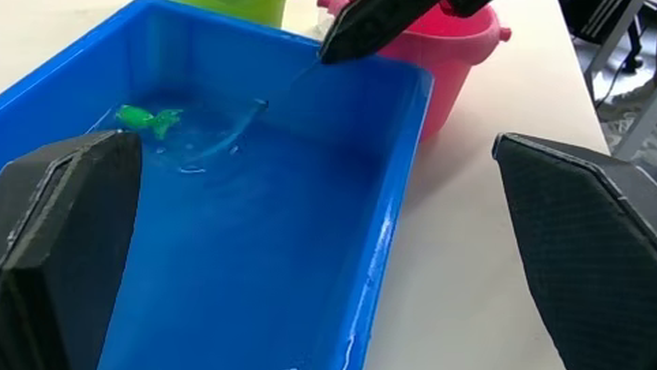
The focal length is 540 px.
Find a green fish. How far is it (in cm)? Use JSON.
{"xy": [136, 119], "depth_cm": 33.4}
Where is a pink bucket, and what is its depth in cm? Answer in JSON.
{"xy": [470, 40], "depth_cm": 27.8}
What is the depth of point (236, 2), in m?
0.340
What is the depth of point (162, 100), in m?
0.352
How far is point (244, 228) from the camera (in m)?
0.279
